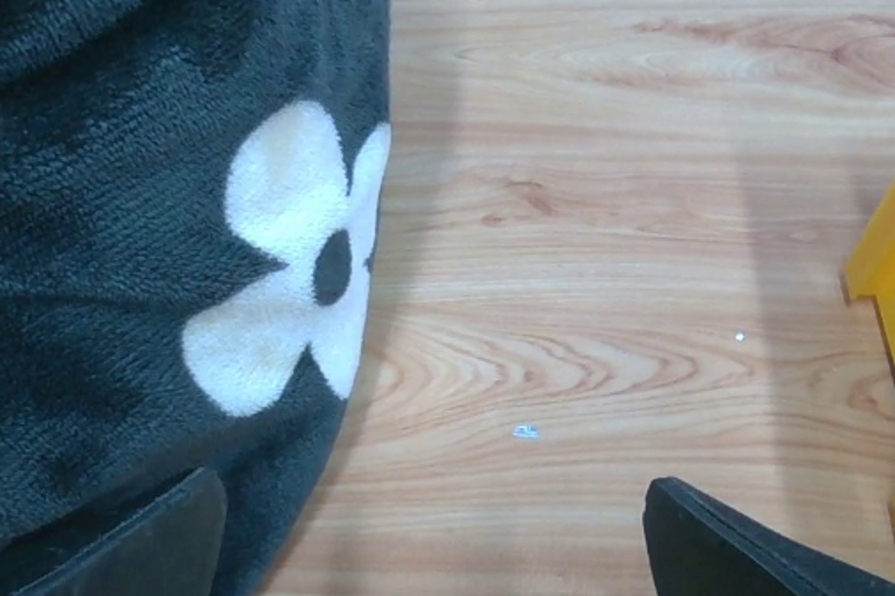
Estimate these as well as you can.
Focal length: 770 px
[request] Does reaching the dark flowered blanket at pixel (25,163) mean moving the hand left or right?
[reply] It's left for the dark flowered blanket.
[request] What's the forward offset of the dark flowered blanket from the fingertips along the tool axis in millimetres?
[reply] That'd be 33 mm.
